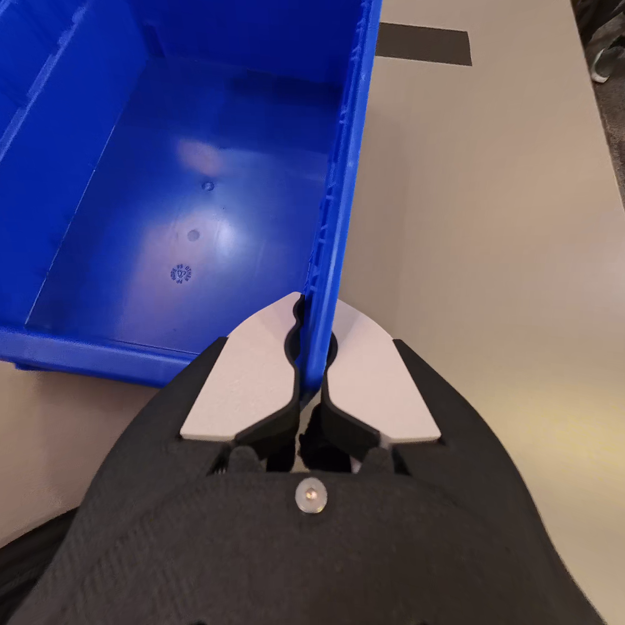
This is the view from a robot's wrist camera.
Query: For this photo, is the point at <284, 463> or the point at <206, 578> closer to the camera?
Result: point at <206, 578>
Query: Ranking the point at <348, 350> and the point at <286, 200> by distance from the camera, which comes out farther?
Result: point at <286, 200>
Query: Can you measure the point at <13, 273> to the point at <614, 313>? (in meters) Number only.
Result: 0.422
